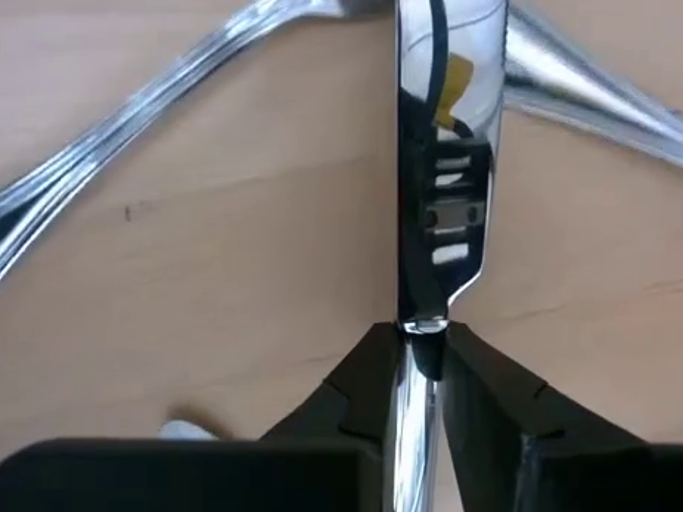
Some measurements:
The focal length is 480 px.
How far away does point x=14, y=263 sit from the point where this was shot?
113 millimeters
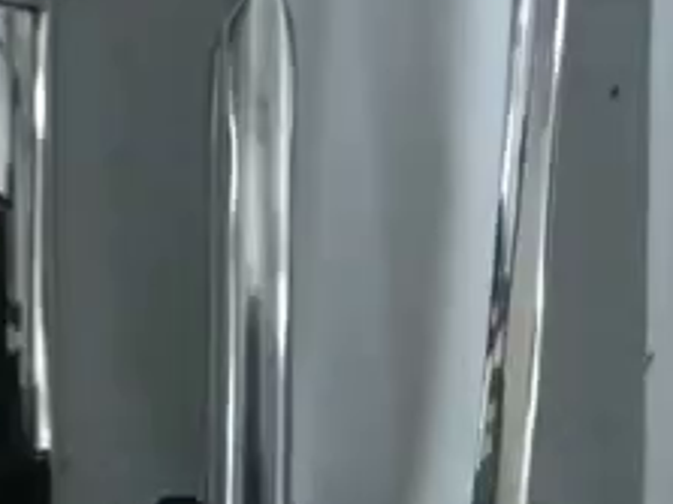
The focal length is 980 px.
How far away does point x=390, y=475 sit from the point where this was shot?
127 millimeters
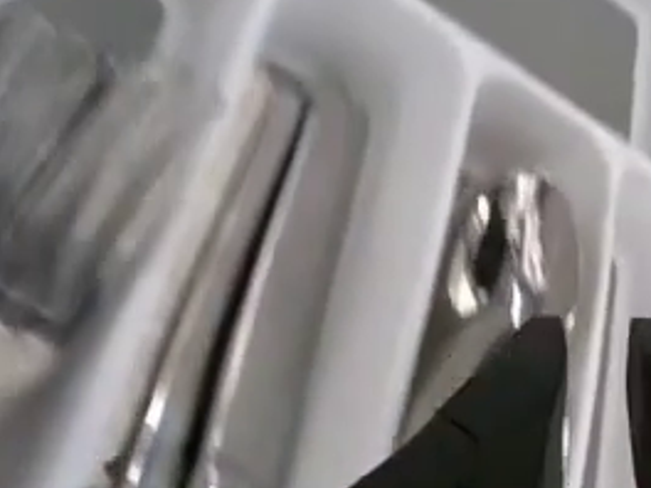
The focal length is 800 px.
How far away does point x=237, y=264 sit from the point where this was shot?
207 millimeters
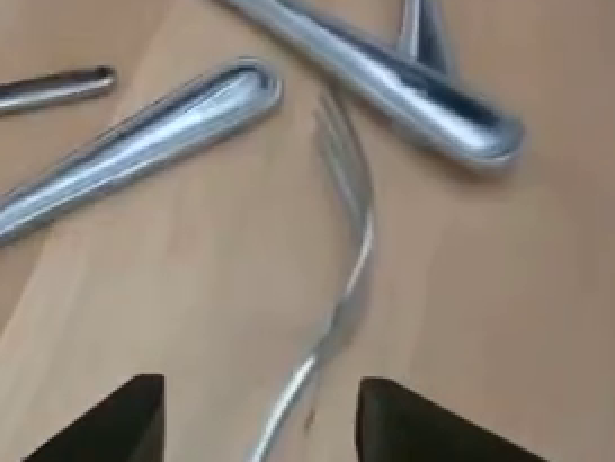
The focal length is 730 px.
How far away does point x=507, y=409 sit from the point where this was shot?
171 millimeters
